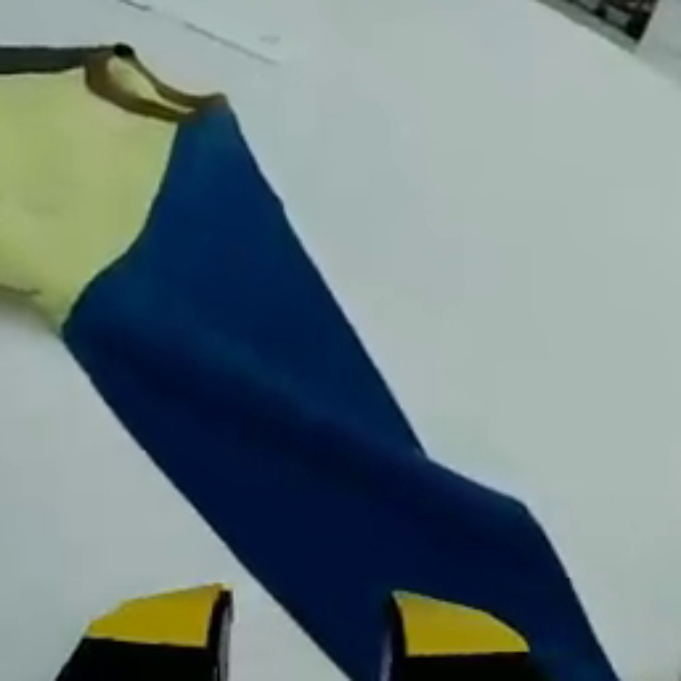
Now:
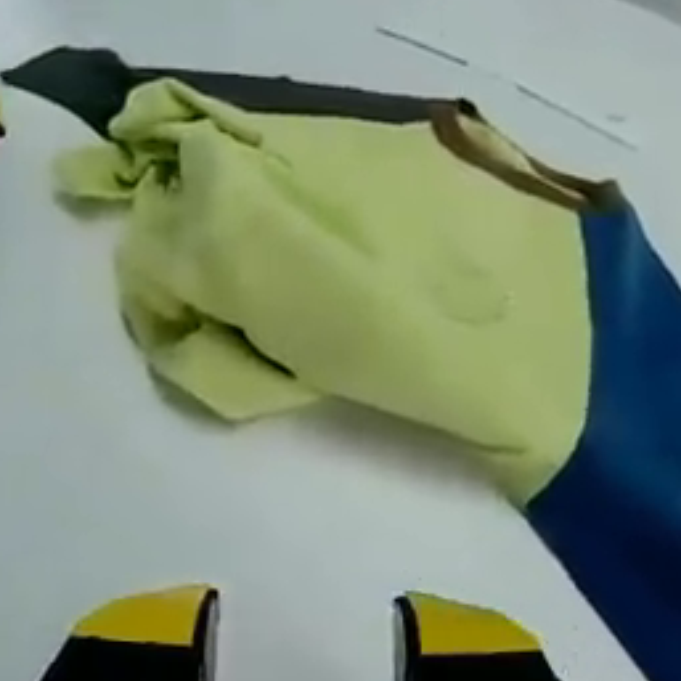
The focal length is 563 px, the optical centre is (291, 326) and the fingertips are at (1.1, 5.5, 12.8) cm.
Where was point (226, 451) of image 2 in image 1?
out of view
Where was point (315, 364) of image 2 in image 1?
out of view
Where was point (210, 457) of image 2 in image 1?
out of view
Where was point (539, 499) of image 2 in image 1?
[67, 328]
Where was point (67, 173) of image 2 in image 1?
out of view
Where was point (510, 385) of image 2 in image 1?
[55, 251]
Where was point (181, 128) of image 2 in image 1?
out of view
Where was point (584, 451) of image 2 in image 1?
[101, 290]
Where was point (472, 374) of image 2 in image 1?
[25, 246]
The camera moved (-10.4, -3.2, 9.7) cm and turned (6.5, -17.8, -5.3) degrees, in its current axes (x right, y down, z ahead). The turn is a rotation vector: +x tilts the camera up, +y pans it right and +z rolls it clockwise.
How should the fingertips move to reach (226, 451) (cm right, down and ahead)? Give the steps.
Same point in image 1: out of view, so can't triangulate
Estimated depth ≈ 18.3 cm
Right of the camera = (x - centre x) × depth / focal length = (226 - 291) × 18.3 / 563 = -2.1 cm
Down from the camera = (y - centre y) × depth / focal length = (451 - 326) × 18.3 / 563 = 4.1 cm
Offset = (right, down, depth) - fingertips = (-2.1, 4.1, 18.3) - (1.1, 5.5, 12.8) = (-3.2, -1.4, 5.5) cm
Between the fingers? no
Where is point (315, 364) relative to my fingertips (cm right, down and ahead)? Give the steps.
Same point in image 1: out of view, so can't triangulate
Estimated depth ≈ 18.5 cm
Right of the camera = (x - centre x) × depth / focal length = (315 - 291) × 18.5 / 563 = 0.8 cm
Down from the camera = (y - centre y) × depth / focal length = (364 - 326) × 18.5 / 563 = 1.2 cm
Offset = (right, down, depth) - fingertips = (0.8, 1.2, 18.5) - (1.1, 5.5, 12.8) = (-0.3, -4.3, 5.7) cm
Between the fingers? no
